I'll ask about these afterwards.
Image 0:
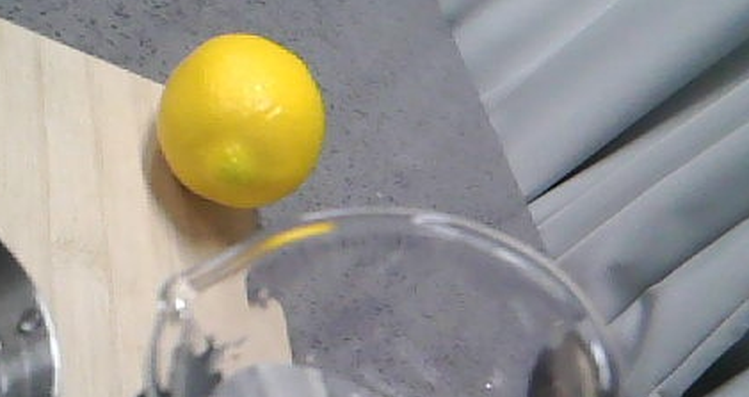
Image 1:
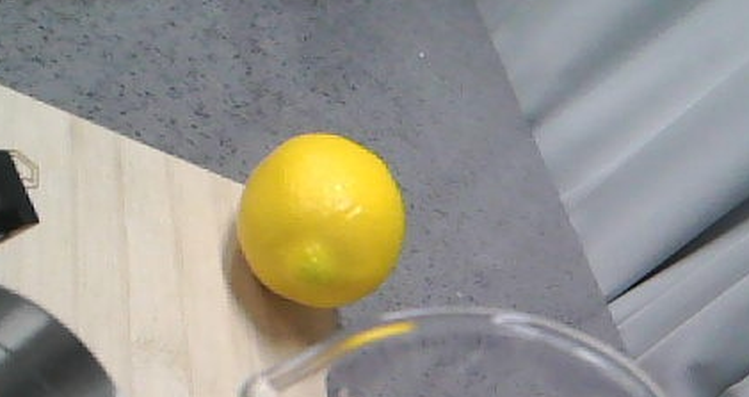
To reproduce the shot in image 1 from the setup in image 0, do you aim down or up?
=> up
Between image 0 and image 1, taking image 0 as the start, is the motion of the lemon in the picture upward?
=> no
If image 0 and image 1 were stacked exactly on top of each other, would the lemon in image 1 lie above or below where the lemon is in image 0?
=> below
